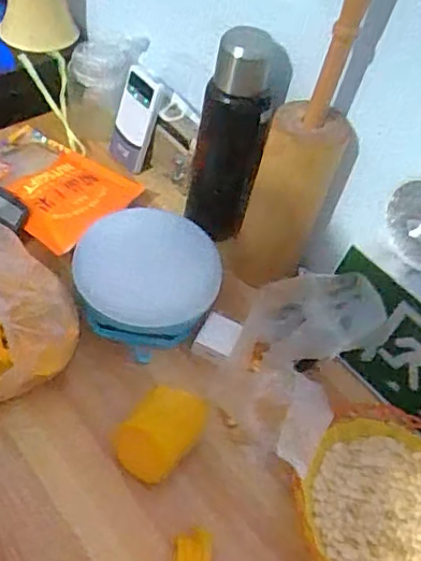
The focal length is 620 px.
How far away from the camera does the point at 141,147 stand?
94.3cm

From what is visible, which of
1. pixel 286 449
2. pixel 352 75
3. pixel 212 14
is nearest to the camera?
pixel 286 449

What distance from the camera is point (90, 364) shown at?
730 millimetres

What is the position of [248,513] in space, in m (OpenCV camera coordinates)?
(0.038, 0.238, 0.644)

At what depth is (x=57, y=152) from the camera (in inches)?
37.94

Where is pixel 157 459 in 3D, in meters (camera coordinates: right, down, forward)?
(-0.058, 0.192, 0.665)

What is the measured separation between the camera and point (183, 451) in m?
0.679

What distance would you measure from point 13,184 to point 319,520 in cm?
58.3

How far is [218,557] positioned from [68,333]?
0.265 metres

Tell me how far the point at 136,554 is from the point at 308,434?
220 millimetres

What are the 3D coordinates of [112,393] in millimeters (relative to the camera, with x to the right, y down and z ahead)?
(-113, 130, 704)

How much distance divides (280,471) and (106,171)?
50.4 cm

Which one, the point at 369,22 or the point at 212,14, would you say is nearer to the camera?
the point at 369,22

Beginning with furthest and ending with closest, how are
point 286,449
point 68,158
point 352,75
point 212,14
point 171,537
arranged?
point 68,158 → point 212,14 → point 352,75 → point 171,537 → point 286,449

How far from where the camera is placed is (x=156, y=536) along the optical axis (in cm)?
61.7

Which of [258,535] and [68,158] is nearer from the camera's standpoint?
[258,535]

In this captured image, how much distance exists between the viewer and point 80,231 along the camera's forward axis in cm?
81.6

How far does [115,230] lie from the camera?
0.813 m

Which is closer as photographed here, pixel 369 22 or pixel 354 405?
pixel 369 22

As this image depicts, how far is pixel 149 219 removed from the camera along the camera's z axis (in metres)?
0.820

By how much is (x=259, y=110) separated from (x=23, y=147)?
41.0cm

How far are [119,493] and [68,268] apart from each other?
11.87 inches

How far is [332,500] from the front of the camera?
65.3cm
